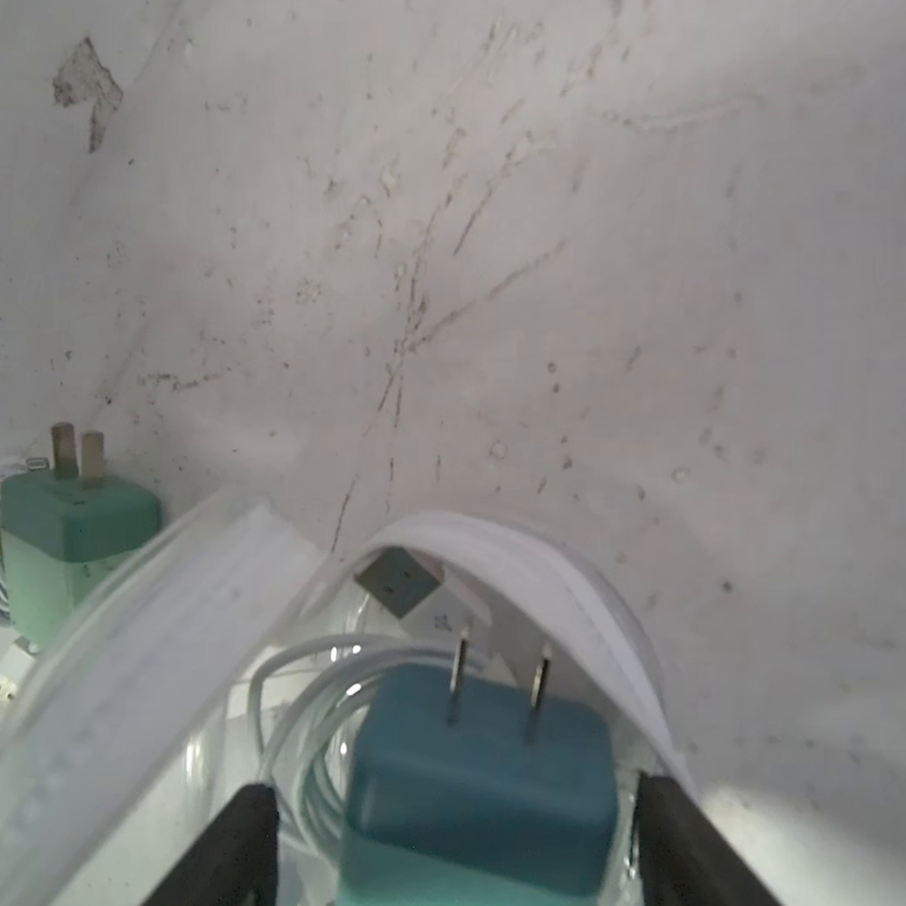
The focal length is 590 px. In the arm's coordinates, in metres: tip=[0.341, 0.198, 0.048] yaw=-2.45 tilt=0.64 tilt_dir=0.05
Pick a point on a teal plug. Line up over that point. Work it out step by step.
Teal plug: pixel (480, 809)
Spot straight below the gripper: (453, 814)
Gap right in the picture ≈ 0.006 m
Gap up in the picture ≈ 0.004 m
Picture right, in the arm's axes = (cos(yaw), sin(yaw)) = (cos(-2.45), sin(-2.45)) = (-0.770, -0.638)
Picture up, in the arm's axes = (-sin(yaw), cos(yaw)) = (0.638, -0.770)
Move = gap right · picture right + gap up · picture up = 0.006 · (-0.770, -0.638) + 0.004 · (0.638, -0.770) = (-0.002, -0.007) m
Target = tip + move = (0.341, 0.198) + (-0.002, -0.007) = (0.339, 0.191) m
Distance to move = √((-0.002)² + (-0.007)²) = 0.007 m
Lined up before moving (within 0.02 m)? 0.007 < 0.02, so yes
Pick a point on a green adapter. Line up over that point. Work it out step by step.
Green adapter: pixel (79, 518)
Spot straight below the gripper: (453, 814)
Gap right in the picture ≈ -0.119 m
Gap up in the picture ≈ 0.034 m
Picture right, in the arm's axes = (cos(yaw), sin(yaw)) = (cos(-2.45), sin(-2.45)) = (-0.770, -0.638)
Picture up, in the arm's axes = (-sin(yaw), cos(yaw)) = (0.638, -0.770)
Move = gap right · picture right + gap up · picture up = -0.119 · (-0.770, -0.638) + 0.034 · (0.638, -0.770) = (0.113, 0.050) m
Target = tip + move = (0.341, 0.198) + (0.113, 0.050) = (0.454, 0.248) m
Distance to move = √(0.113² + 0.050²) = 0.124 m
Lined up before moving (within 0.02 m)? 0.124 ≥ 0.02, so no
